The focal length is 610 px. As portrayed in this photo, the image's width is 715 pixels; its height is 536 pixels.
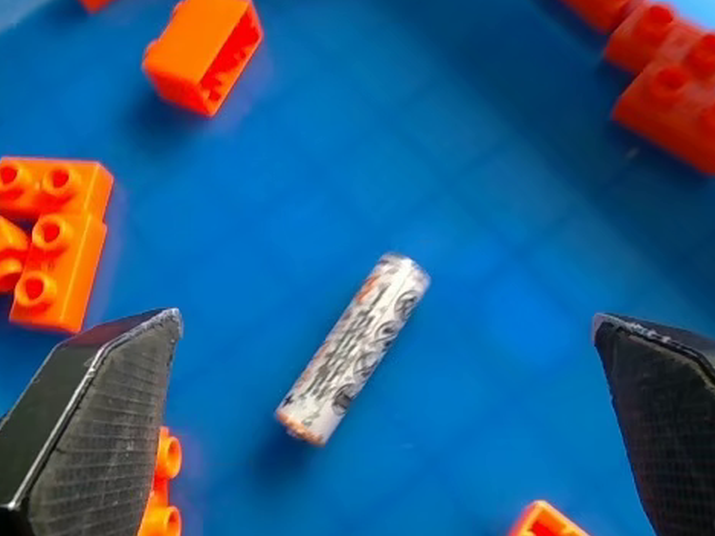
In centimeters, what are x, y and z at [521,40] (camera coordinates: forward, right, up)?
(17.5, 4.7, 6.5)

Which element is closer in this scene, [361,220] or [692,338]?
[692,338]

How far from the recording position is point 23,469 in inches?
2.26

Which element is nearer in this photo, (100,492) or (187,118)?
(100,492)

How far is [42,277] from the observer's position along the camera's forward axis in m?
0.143

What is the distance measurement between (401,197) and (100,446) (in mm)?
108

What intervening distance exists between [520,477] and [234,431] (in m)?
0.066

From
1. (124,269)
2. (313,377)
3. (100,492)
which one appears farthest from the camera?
(124,269)

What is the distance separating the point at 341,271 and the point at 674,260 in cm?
8.1

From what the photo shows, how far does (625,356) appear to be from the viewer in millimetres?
91

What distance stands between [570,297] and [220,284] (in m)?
0.087

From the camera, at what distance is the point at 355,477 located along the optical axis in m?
0.135

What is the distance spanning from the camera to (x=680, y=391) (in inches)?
2.99

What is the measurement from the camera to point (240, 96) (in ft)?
0.570

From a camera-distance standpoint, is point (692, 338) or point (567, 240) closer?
point (692, 338)

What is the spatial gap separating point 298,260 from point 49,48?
0.103 metres

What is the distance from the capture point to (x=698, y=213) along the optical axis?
15.0cm

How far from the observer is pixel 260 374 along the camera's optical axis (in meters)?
0.146

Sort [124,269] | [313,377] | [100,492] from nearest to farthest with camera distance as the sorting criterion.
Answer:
1. [100,492]
2. [313,377]
3. [124,269]

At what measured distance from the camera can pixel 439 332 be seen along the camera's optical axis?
147 millimetres

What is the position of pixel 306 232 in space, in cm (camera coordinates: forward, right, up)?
(15.9, -1.3, 0.9)

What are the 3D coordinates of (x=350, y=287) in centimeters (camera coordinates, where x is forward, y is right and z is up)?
(15.2, -0.2, -0.5)

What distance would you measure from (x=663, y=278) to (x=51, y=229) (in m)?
0.152
